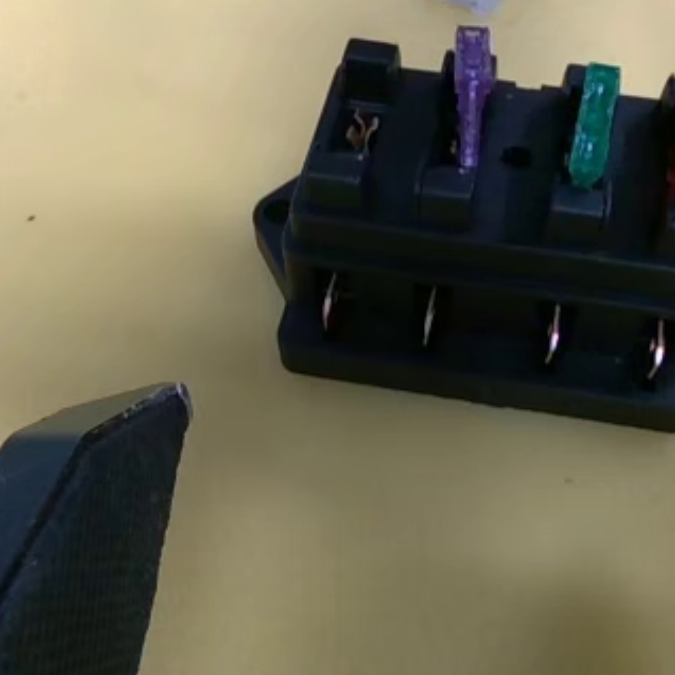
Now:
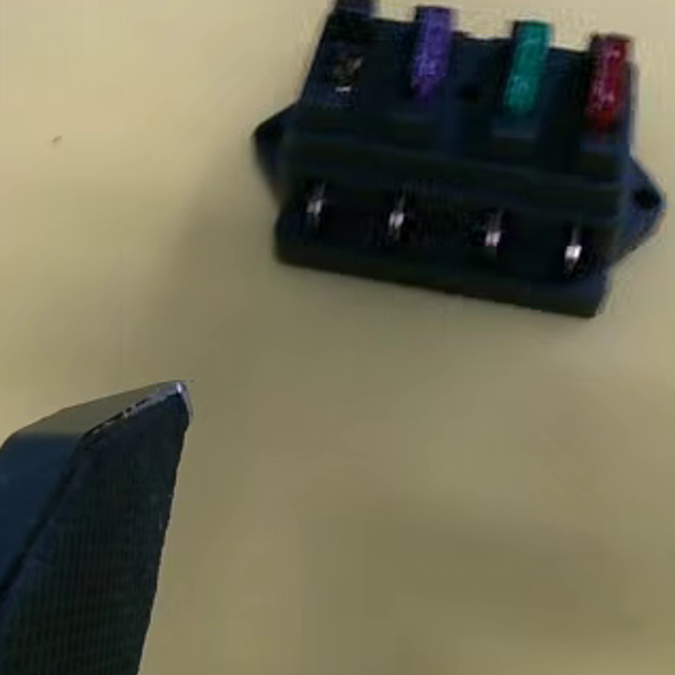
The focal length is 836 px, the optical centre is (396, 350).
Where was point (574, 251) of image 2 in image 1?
[657, 352]
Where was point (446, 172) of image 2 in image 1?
[492, 259]
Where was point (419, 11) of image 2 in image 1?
[451, 53]
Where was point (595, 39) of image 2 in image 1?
[674, 84]
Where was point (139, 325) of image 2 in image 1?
hidden
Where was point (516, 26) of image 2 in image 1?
[573, 71]
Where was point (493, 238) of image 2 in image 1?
[553, 339]
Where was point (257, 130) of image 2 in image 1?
[258, 209]
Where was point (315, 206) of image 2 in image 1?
[327, 304]
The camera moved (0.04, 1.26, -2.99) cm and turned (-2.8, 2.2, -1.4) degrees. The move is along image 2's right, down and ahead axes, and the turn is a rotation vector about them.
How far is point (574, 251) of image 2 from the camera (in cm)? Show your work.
In image 1: (657, 352)
Lens distortion: small
Without the rotation = (657, 352) rotated by (2.8, -2.2, 1.4) degrees = (623, 317)
Shift in y = 317 - 251 = 66 px
Pixels from centre = 317 - 350 = -33 px
Depth = (focal length · move down - pixels from centre · move ahead) / shift = (836 · 1.26 - (-33) · (-2.99)) / 66 = (1053.36 - 98.67) / 66 = 954.69 / 66 = 14.5 cm
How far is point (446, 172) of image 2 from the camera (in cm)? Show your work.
In image 1: (492, 259)
Lens distortion: small
Without the rotation = (492, 259) rotated by (2.8, -2.2, 1.4) degrees = (463, 220)
Shift in y = 220 - 172 = 48 px
Pixels from centre = 220 - 350 = -130 px
Depth = (focal length · move down - pixels from centre · move ahead) / shift = (836 · 1.26 - (-130) · (-2.99)) / 48 = (1053.36 - 388.7) / 48 = 664.66 / 48 = 13.8 cm
